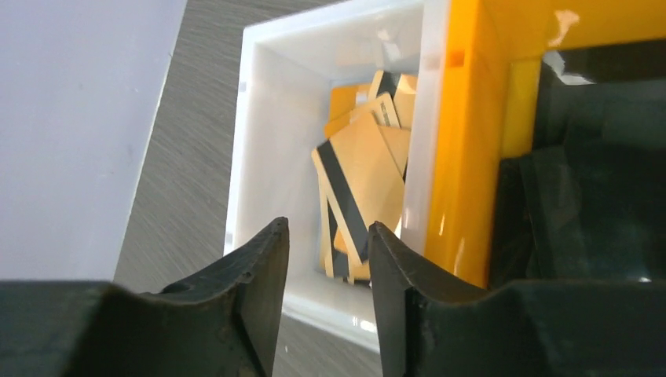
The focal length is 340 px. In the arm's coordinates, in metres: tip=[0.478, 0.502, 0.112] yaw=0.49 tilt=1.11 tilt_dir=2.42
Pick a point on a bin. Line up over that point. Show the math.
Bin: pixel (317, 50)
Where the gripper would land: (393, 228)
Gap right in the image: about -0.024 m
Gap up in the image: about 0.100 m
Image right, in the arm's axes = (cos(yaw), sin(yaw)) = (cos(0.49), sin(0.49)) = (0.882, 0.471)
Image up, in the arm's axes = (-sin(yaw), cos(yaw)) = (-0.471, 0.882)
Move = gap right * image right + gap up * image up = -0.024 * (0.882, 0.471) + 0.100 * (-0.471, 0.882) = (-0.068, 0.077) m
New position = tip + move = (0.478, 0.502) + (-0.068, 0.077) = (0.410, 0.579) m
Distance to move = sqrt((-0.068)^2 + 0.077^2) = 0.103 m
Lined up to begin with (within 0.02 m)? 0.103 >= 0.02, so no
